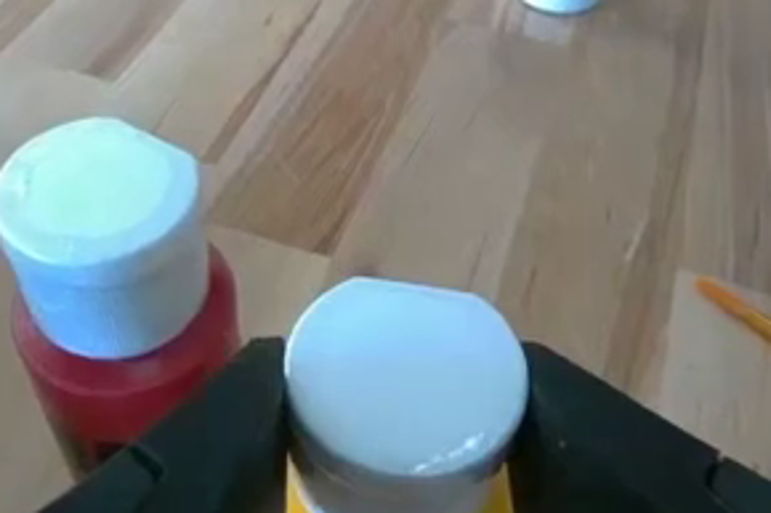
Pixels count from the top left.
Q1. If you crop this photo a little at a time from the top edge, which of the small yellow white-capped paint bottle at x=405, y=360 or the white cap at x=97, y=184 gets cut off first?
[1] the white cap
[2] the small yellow white-capped paint bottle
A1. [1] the white cap

Q2. Which way, left or right in the camera's view, would the small yellow white-capped paint bottle at x=405, y=360 move if kicked on the side turned toward the white cap at x=97, y=184?
[1] left
[2] right
A2. [2] right

Q3. To stop the small yellow white-capped paint bottle at x=405, y=360 from being pushed sideways into the small red bottle at x=128, y=336, which side of the small yellow white-capped paint bottle at x=405, y=360 should a stopper go on, right or left, as the camera sees it?
[1] left
[2] right
A3. [1] left

Q4. Trimming the picture strip by strip from its top, does the white cap at x=97, y=184 survive longer than the small red bottle at x=128, y=336?
[1] yes
[2] no
A4. [2] no

